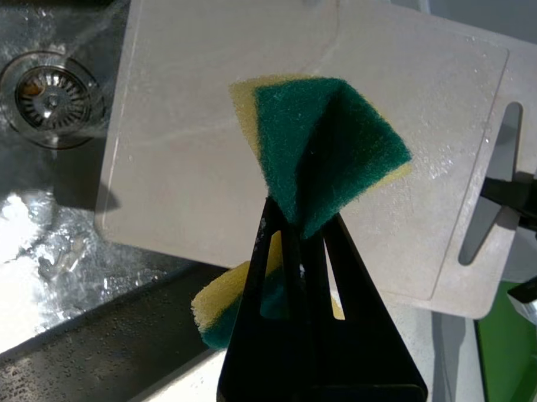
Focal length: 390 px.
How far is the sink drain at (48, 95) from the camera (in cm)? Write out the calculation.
True span ≈ 12.0 cm
Opposite edges: (27, 53), (74, 146)
Span in pixels = √((74 − 27)² + (146 − 53)²) = 104 px
Depth = focal length × true span ÷ span in pixels = 390 × 12.0 ÷ 104 = 45.0 cm
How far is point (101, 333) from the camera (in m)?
0.435
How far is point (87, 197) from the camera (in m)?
0.486
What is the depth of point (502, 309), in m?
0.787
